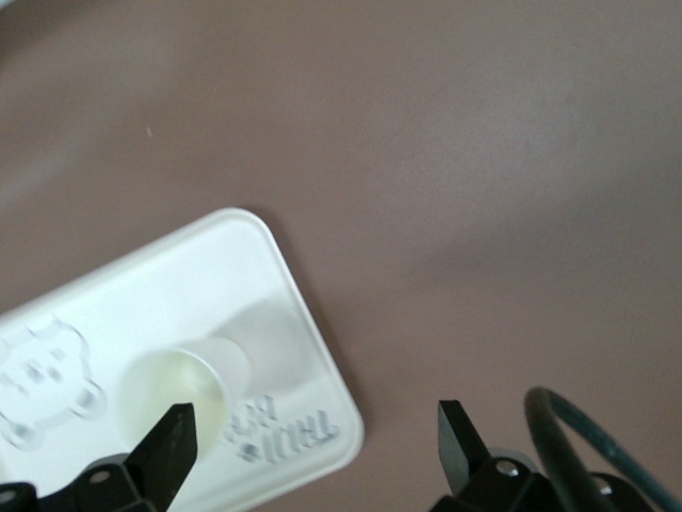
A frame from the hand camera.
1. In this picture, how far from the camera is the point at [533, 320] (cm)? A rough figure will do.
32 cm.
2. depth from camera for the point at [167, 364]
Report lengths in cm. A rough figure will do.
30 cm.
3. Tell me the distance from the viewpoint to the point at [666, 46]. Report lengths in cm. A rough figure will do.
31 cm.
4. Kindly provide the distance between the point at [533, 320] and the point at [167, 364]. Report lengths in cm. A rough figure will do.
28 cm.
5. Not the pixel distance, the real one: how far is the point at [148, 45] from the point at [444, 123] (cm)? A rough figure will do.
25 cm.
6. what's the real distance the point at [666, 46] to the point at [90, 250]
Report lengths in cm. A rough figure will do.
48 cm.
